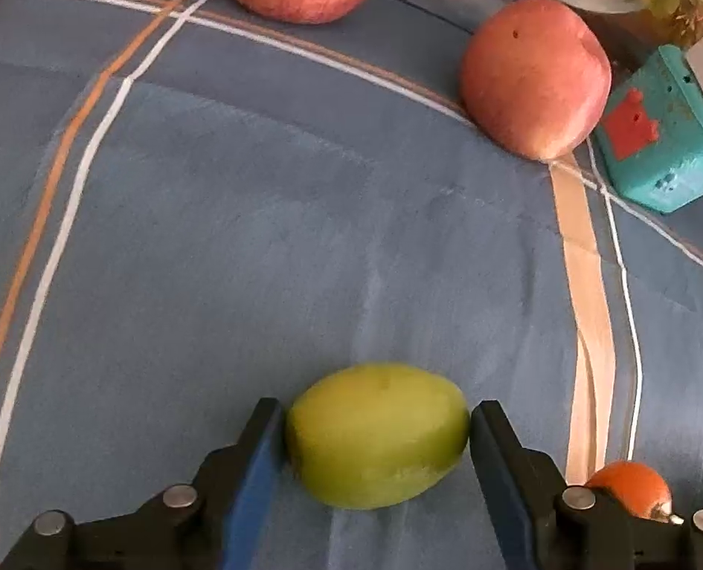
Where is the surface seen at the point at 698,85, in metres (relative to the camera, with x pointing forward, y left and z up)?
(0.181, -0.190, 0.112)

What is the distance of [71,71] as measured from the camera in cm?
13.8

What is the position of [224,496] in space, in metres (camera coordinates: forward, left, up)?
(0.077, 0.024, -0.040)

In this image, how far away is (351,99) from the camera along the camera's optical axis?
180 millimetres

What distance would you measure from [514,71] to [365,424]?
6.18 inches

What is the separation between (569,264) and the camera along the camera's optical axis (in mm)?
192

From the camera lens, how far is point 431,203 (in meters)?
0.175

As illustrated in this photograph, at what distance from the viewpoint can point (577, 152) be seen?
23.8 cm

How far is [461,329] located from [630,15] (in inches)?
9.30

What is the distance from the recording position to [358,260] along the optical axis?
155 millimetres

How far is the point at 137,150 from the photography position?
139 millimetres

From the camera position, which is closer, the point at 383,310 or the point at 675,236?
the point at 383,310

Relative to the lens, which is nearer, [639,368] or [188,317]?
[188,317]

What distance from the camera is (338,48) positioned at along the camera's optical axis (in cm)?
19.2

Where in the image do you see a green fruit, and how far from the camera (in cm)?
(377, 446), 10.0 cm

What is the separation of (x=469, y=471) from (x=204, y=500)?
9.8 centimetres

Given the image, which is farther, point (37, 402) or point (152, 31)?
point (152, 31)

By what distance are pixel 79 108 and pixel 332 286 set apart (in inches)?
4.44
